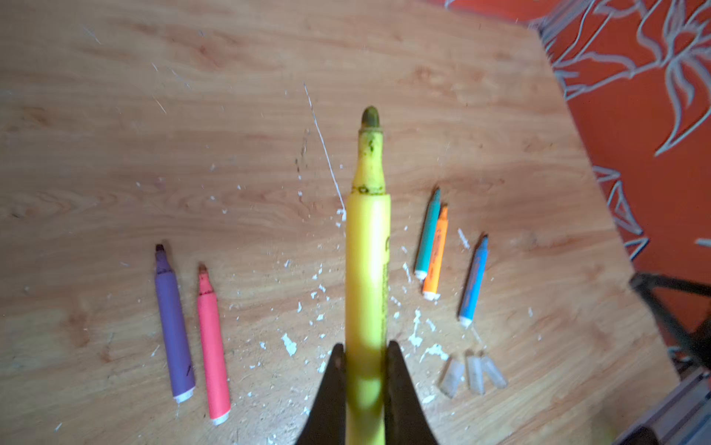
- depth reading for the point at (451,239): 345 mm.
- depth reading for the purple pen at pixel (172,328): 209 mm.
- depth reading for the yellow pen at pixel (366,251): 78 mm.
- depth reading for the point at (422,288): 310 mm.
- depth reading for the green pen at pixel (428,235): 319 mm.
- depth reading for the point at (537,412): 320 mm.
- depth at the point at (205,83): 285 mm.
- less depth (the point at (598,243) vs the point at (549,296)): The point at (549,296).
